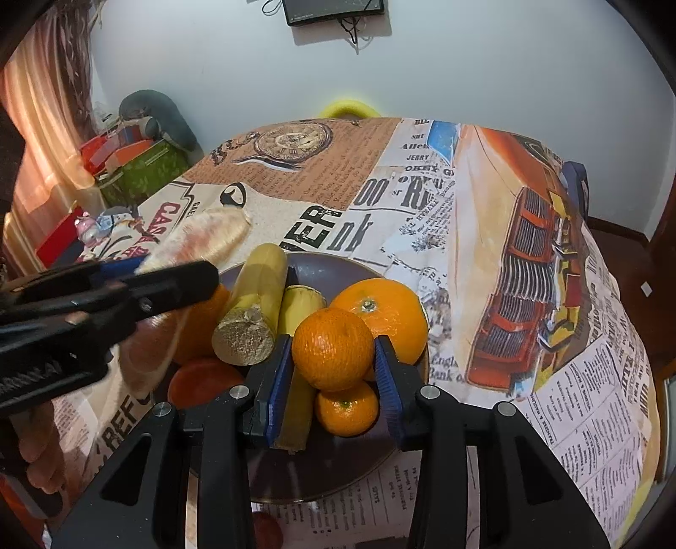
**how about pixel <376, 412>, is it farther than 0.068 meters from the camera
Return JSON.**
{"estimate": true}

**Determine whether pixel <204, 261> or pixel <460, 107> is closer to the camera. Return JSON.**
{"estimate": "pixel <204, 261>"}

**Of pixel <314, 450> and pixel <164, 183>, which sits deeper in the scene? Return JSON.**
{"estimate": "pixel <164, 183>"}

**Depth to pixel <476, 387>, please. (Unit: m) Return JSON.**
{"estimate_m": 0.136}

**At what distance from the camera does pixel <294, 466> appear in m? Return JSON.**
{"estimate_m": 0.116}

